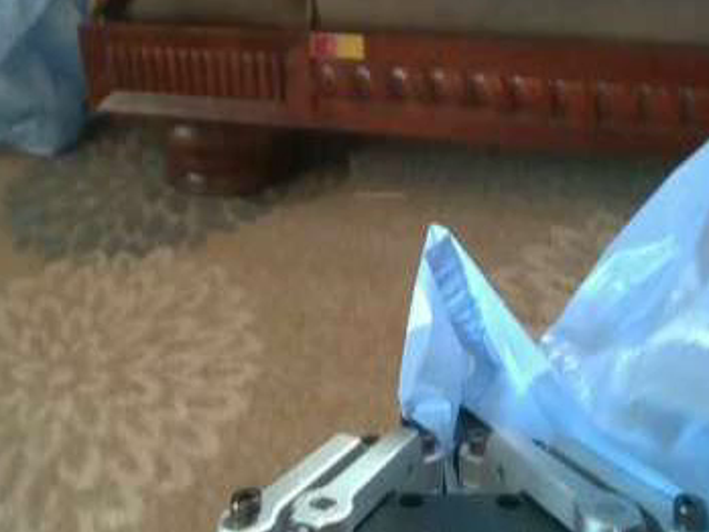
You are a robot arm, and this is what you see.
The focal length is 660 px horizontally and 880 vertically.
Seen from the camera, the surface at (5, 17) lies at a depth of 84.2cm.
The estimated depth of the surface at (326, 9) from the camera is 66.8cm.
The distance from the camera to the surface at (100, 331) is 62.3cm.
Along the camera's viewing axis, the surface at (285, 277) is 66.9cm out.
Checking the surface at (84, 321) against the surface at (61, 244), the one with less depth is the surface at (84, 321).
